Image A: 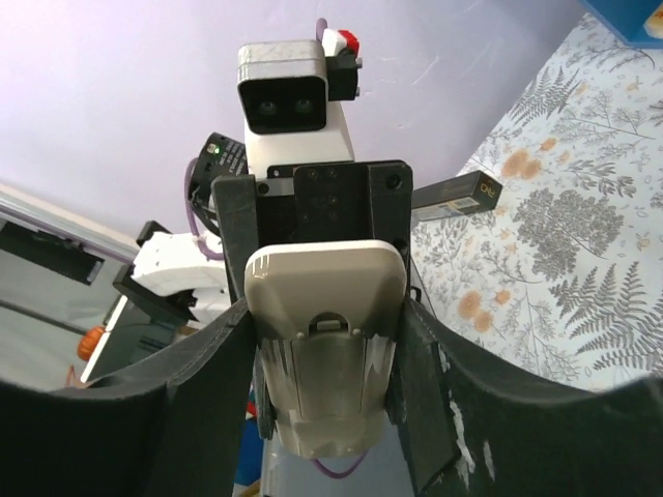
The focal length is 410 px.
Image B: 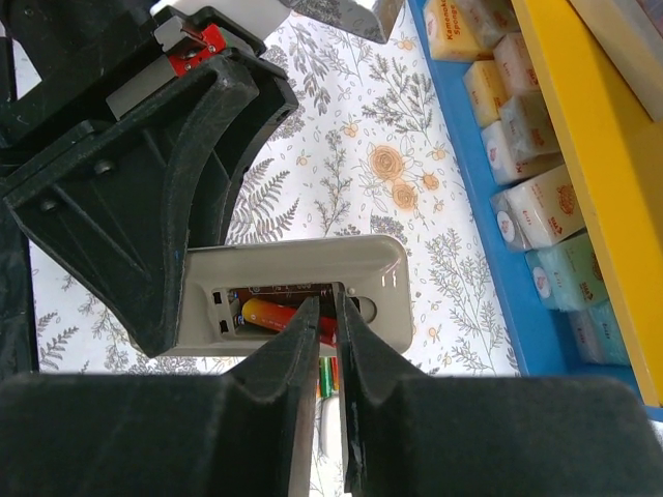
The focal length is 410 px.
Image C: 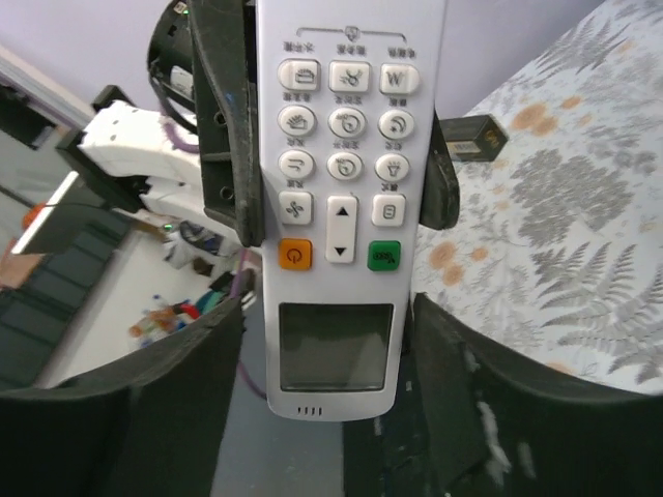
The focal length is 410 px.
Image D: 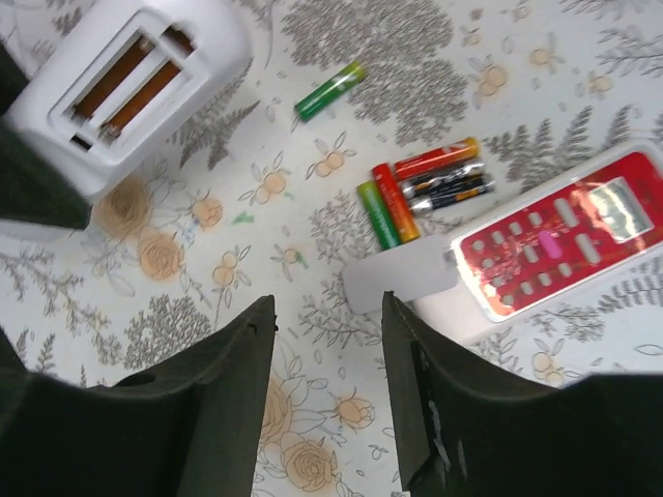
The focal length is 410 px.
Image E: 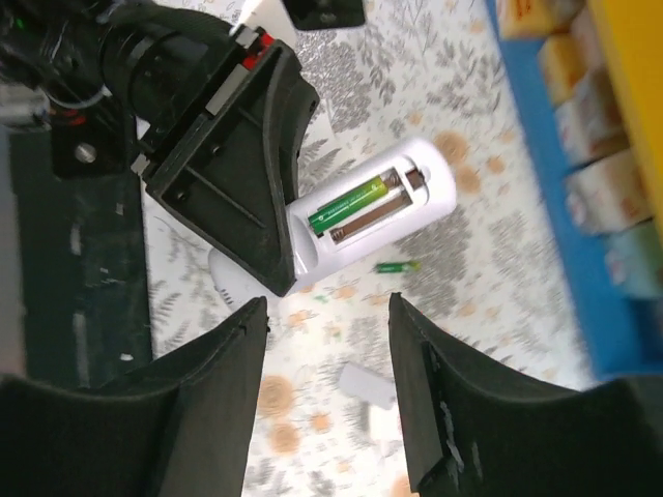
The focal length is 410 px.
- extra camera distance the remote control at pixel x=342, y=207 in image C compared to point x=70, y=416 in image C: 0.06 m
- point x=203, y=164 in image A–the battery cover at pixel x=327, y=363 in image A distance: 0.19 m
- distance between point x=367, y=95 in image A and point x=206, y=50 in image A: 0.26 m
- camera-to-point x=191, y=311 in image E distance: 0.41 m
